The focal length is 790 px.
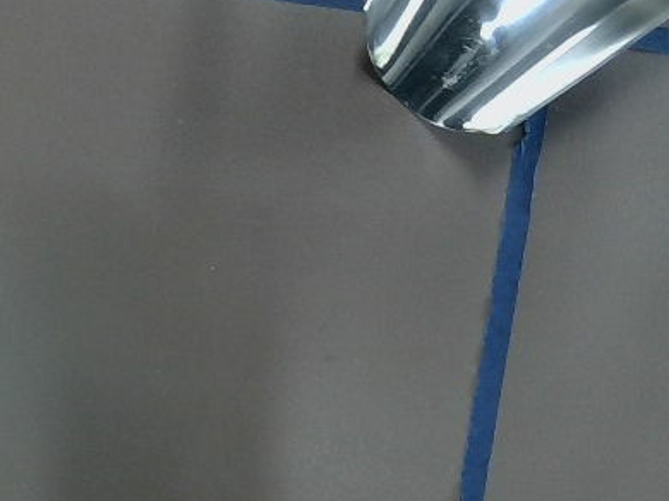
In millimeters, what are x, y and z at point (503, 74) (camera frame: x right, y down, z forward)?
(61, -63, 287)

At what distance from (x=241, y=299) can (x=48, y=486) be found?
10.9cm

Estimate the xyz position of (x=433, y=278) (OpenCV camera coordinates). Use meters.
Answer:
(0.038, 0.011, 0.311)

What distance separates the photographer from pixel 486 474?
1.040ft

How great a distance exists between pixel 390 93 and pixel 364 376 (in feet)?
0.36

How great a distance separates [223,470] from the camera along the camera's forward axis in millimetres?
317

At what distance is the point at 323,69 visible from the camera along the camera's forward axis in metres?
0.30

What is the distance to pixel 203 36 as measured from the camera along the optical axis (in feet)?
0.99

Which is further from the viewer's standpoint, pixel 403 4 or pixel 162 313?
pixel 162 313

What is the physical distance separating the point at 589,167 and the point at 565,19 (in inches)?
2.28

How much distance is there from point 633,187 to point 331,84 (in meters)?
0.12

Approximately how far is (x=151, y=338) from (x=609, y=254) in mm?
180

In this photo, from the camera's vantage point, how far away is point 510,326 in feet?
1.02

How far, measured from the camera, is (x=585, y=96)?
30.5cm

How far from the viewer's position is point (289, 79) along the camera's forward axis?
0.30 m

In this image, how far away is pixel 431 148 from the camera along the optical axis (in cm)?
30.6

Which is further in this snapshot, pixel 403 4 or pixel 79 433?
pixel 79 433

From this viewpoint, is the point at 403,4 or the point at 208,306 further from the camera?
the point at 208,306

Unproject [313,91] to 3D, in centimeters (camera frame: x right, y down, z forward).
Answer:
(-0.8, -6.1, 30.4)

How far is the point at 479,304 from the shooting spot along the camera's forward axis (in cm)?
31.1

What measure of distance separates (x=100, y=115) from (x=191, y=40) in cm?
4.6
